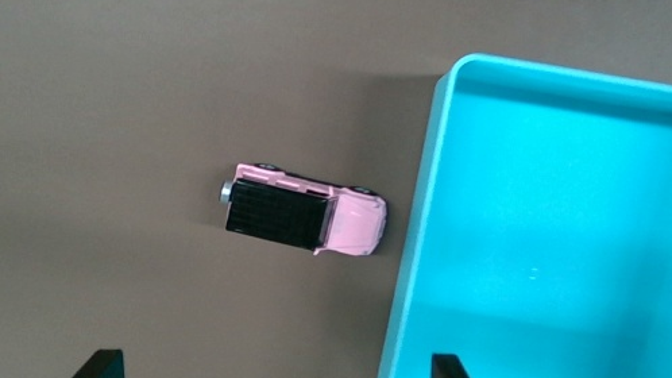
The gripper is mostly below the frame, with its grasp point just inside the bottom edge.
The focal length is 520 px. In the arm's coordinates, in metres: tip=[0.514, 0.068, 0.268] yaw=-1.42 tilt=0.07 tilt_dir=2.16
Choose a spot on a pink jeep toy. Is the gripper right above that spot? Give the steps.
Pink jeep toy: at (302, 212)
Spot straight below the gripper: (317, 209)
Gap right in the picture ≈ -0.011 m
Gap up in the picture ≈ -0.002 m
Picture right, in the arm's axes = (cos(yaw), sin(yaw)) = (cos(-1.42), sin(-1.42)) = (0.150, -0.989)
Picture up, in the arm's axes = (-sin(yaw), cos(yaw)) = (0.989, 0.150)
Move = gap right × picture right + gap up × picture up = -0.011 × (0.150, -0.989) + (-0.002) × (0.989, 0.150) = (-0.004, 0.011) m
New position = tip + move = (0.514, 0.068) + (-0.004, 0.011) = (0.510, 0.079) m
Distance to move = √((-0.004)² + 0.011²) = 0.012 m
Lined up (within 0.02 m)? 0.012 < 0.02, so yes
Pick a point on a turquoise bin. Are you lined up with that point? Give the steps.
Turquoise bin: at (583, 239)
Spot straight below the gripper: (317, 209)
Gap right in the picture ≈ 0.215 m
Gap up in the picture ≈ -0.035 m
Picture right, in the arm's axes = (cos(yaw), sin(yaw)) = (cos(-1.42), sin(-1.42)) = (0.150, -0.989)
Picture up, in the arm's axes = (-sin(yaw), cos(yaw)) = (0.989, 0.150)
Move = gap right × picture right + gap up × picture up = 0.215 × (0.150, -0.989) + (-0.035) × (0.989, 0.150) = (-0.002, -0.218) m
New position = tip + move = (0.514, 0.068) + (-0.002, -0.218) = (0.512, -0.150) m
Distance to move = √((-0.002)² + (-0.218)²) = 0.218 m
Lined up (within 0.02 m)? 0.218 ≥ 0.02, so no
